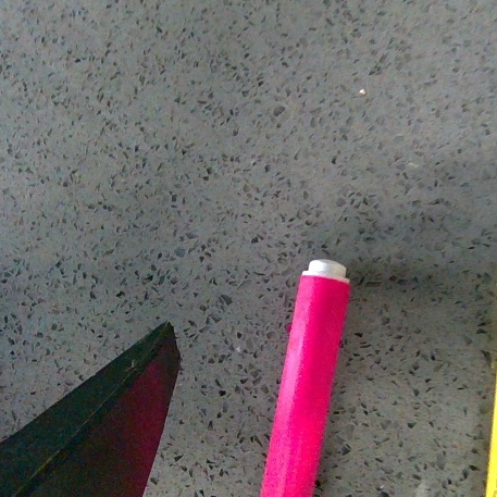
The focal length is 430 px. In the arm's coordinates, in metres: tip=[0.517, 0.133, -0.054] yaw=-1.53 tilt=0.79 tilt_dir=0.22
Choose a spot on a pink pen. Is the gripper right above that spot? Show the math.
Pink pen: at (325, 289)
Going straight down, the gripper lands at: (356, 342)
Error right in the picture ≈ -0.008 m
Error up in the picture ≈ 0.014 m
Picture right, in the arm's axes = (cos(yaw), sin(yaw)) = (cos(-1.53), sin(-1.53)) = (0.041, -0.999)
Picture up, in the arm's axes = (-sin(yaw), cos(yaw)) = (0.999, 0.041)
Move = error right × picture right + error up × picture up = -0.008 × (0.041, -0.999) + 0.014 × (0.999, 0.041) = (0.014, 0.009) m
Goal = tip + move = (0.517, 0.133) + (0.014, 0.009) = (0.531, 0.142) m
Distance to move = √(0.014² + 0.009²) = 0.017 m
Lined up (within 0.02 m)? 0.017 < 0.02, so yes
